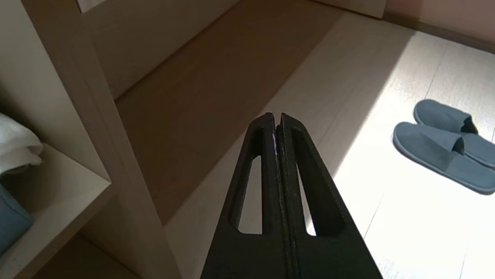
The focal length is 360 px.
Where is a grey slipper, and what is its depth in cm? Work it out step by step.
Location: (432, 146)
Edges: (439, 173), (457, 133)
Apparent size = √((457 − 439)² + (173 − 133)²) = 44 px
Real size ≈ 10.6 cm
Depth = focal length × real size / apparent size = 360 × 10.6 / 44 = 86.7 cm
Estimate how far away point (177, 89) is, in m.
1.117
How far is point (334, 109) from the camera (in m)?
1.055
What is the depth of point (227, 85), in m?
1.127
